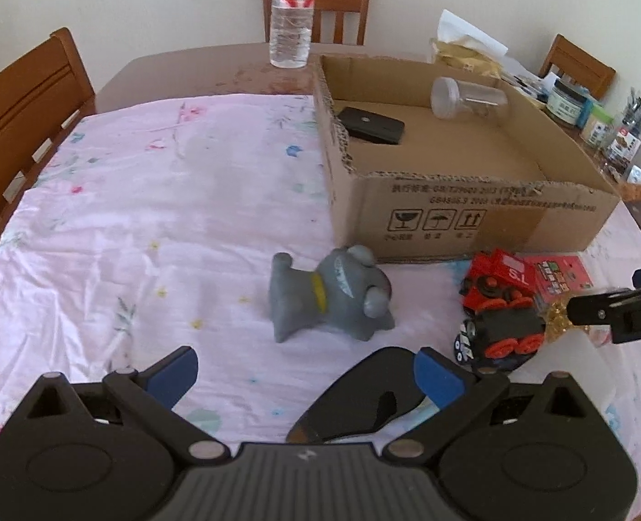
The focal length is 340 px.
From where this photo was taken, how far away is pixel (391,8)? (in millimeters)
1020 millimeters

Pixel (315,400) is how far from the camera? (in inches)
6.8 inches

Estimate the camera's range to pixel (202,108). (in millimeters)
360 millimeters

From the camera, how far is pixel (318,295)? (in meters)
0.178 meters

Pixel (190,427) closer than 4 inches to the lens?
yes

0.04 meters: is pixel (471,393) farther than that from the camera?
yes

